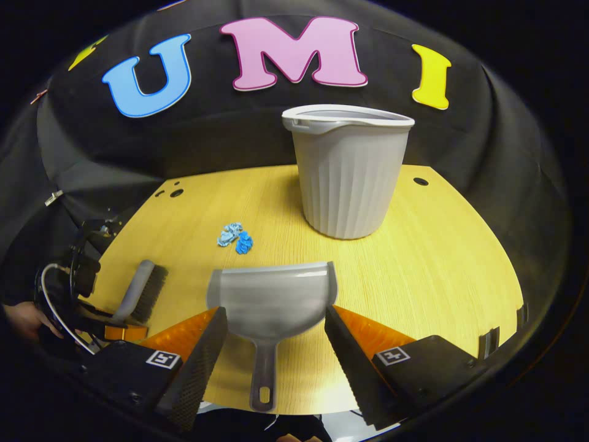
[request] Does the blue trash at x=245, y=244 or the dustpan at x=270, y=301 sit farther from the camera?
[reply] the blue trash
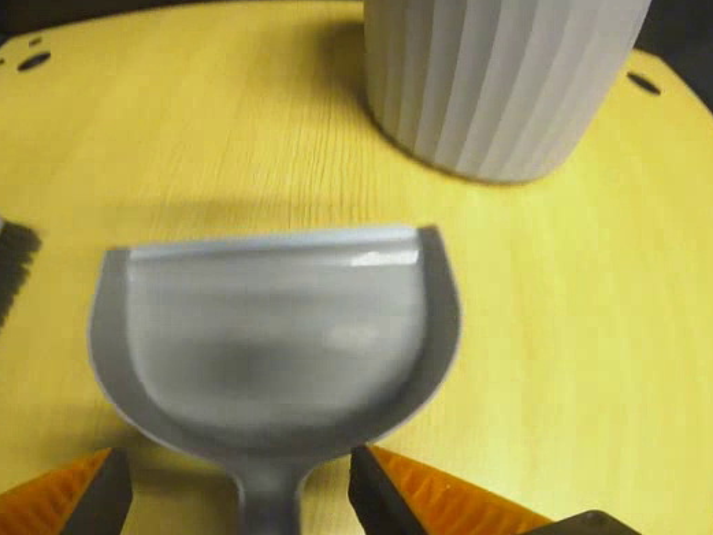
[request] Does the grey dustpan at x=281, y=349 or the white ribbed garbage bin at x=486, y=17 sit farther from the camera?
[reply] the grey dustpan
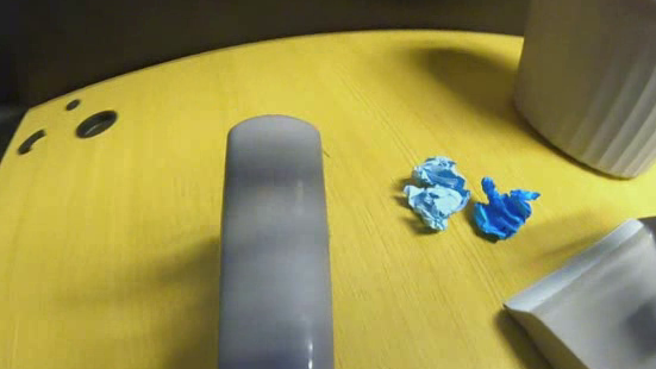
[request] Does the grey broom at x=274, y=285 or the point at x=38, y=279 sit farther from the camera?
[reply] the point at x=38, y=279
